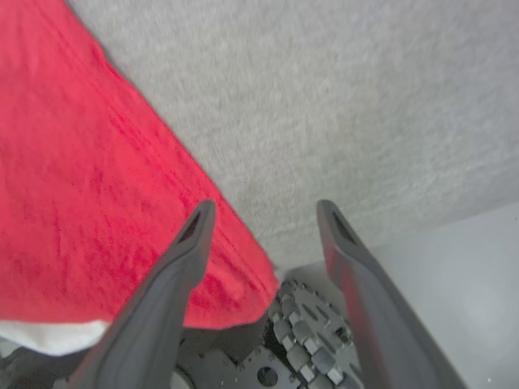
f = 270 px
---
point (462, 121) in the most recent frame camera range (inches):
5.4
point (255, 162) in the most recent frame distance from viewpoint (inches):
6.5
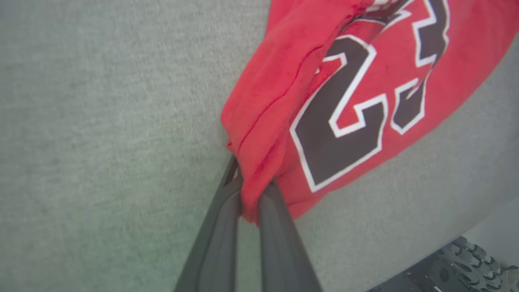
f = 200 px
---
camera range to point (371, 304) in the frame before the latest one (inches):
2.6
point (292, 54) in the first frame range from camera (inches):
5.5
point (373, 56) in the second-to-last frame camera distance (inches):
5.4
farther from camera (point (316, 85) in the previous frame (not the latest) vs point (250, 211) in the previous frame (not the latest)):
point (250, 211) in the previous frame (not the latest)
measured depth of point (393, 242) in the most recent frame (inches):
5.3
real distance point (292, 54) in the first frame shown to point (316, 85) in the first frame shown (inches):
0.8
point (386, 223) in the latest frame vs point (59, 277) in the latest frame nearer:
point (59, 277) in the latest frame
